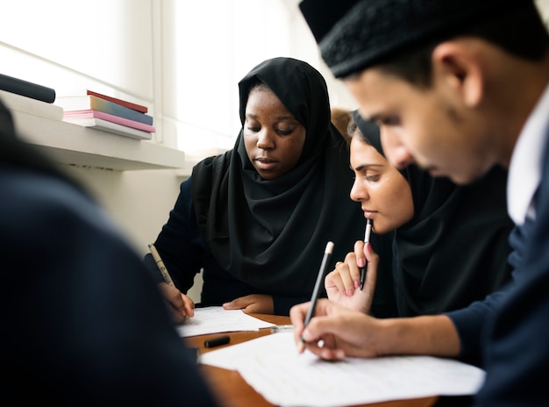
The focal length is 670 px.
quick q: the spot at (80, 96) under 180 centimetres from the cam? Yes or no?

Yes

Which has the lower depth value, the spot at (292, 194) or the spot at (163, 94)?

The spot at (292, 194)

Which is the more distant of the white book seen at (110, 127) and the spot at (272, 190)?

The spot at (272, 190)

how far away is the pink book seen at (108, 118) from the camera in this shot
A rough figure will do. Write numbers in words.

One hundred forty-three centimetres

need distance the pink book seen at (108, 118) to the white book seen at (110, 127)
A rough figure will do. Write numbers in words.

Two centimetres

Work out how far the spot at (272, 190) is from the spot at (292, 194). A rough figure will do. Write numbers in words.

Six centimetres

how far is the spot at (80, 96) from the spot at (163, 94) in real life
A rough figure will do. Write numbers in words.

Sixty-three centimetres

